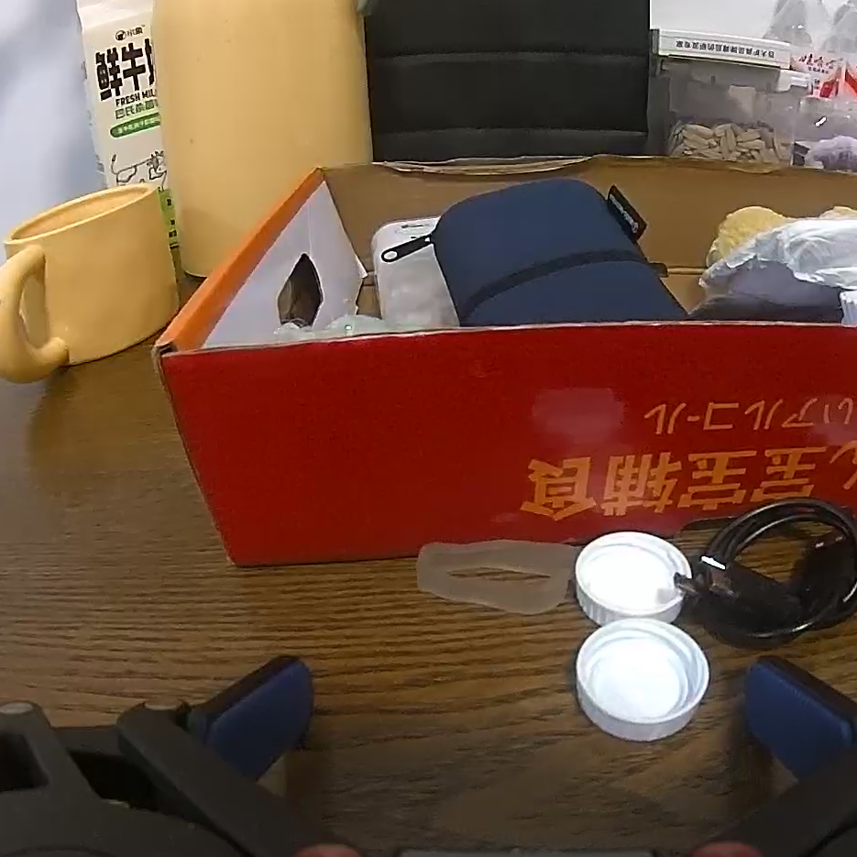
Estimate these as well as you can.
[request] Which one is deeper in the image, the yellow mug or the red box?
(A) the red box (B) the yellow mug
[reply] B
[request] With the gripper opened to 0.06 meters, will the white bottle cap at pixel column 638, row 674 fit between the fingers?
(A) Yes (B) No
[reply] A
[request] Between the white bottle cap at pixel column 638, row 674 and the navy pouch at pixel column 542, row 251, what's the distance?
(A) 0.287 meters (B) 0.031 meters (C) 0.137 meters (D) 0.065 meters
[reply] C
